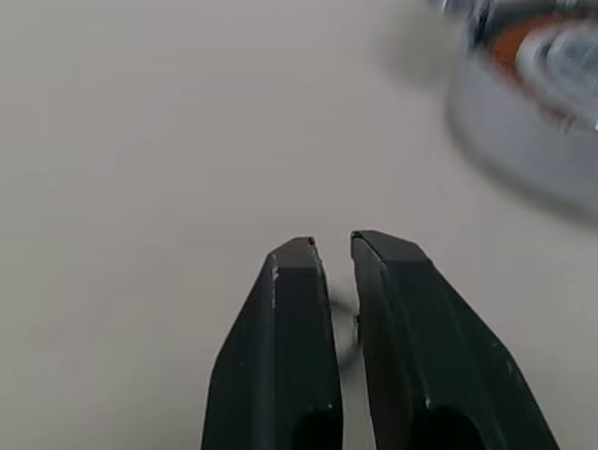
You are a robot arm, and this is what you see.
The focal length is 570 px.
Prompt: Depth reading at the point at (512, 140)? Measure in centimeters. Number only.
Response: 15.1

Prompt: Depth estimate for the point at (450, 116), please. Measure in centimeters. Number only.
Response: 17.9

Prompt: What's the z-distance of the point at (595, 98) from the camera? Measure in centimeters. Number only.
Response: 15.5

Prompt: Tell me if the point at (456, 126) is beyond 40 cm from the camera.
Response: No.

Prompt: Which has the larger depth value, the point at (471, 191) or the point at (262, 313)?
Response: point at (471, 191)

Prompt: Compute the depth of the point at (258, 310) in camera coordinates. Measure in centimeters. Number only.
Response: 7.6

Prompt: how far away is the point at (512, 140) from the point at (262, 313)
Measure in centimeters. Number only.
Response: 10.4

